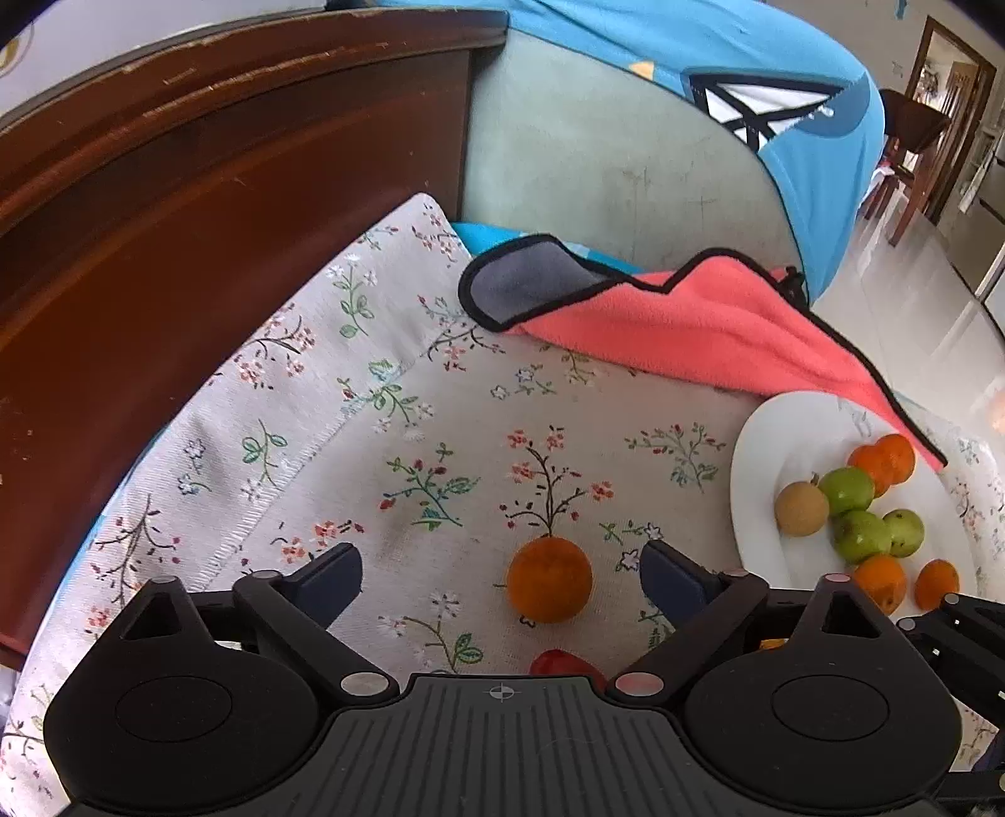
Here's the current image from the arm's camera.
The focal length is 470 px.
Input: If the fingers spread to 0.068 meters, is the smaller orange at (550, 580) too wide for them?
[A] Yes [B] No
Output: [B]
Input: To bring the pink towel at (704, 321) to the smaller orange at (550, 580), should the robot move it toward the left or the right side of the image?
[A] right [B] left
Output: [B]
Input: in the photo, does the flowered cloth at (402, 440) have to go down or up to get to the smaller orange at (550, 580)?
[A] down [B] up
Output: [A]
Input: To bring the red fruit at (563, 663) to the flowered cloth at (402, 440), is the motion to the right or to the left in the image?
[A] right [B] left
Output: [B]
